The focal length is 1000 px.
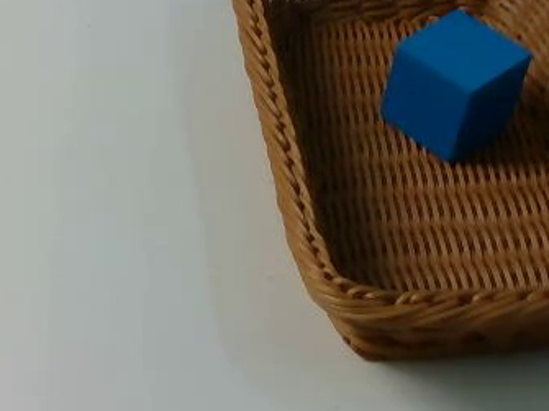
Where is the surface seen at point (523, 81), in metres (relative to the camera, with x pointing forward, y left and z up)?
(0.610, -0.146, 0.073)

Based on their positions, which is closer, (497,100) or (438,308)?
(438,308)

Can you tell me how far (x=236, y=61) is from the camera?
620 millimetres

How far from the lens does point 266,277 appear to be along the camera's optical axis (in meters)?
0.507

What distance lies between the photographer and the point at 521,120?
58.8 centimetres

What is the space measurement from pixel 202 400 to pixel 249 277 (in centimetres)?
7.6

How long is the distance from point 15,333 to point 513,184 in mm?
274

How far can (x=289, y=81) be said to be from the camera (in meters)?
0.597

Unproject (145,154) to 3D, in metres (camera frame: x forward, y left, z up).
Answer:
(0.558, 0.072, 0.028)

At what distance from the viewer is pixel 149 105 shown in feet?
1.924

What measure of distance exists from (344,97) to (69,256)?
0.625 ft

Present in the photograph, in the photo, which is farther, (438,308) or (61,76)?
(61,76)

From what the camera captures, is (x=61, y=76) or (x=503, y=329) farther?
(x=61, y=76)

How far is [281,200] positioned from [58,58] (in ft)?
0.712

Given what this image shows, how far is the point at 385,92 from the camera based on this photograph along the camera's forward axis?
56.5 centimetres

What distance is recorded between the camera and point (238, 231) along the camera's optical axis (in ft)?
1.725

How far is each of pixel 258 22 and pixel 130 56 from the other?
0.354 ft

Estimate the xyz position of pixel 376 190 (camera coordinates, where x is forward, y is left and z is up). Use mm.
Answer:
(541, -54, 8)

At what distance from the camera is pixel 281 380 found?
1.529ft

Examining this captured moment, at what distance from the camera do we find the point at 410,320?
0.418 metres

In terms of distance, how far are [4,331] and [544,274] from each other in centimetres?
26.7
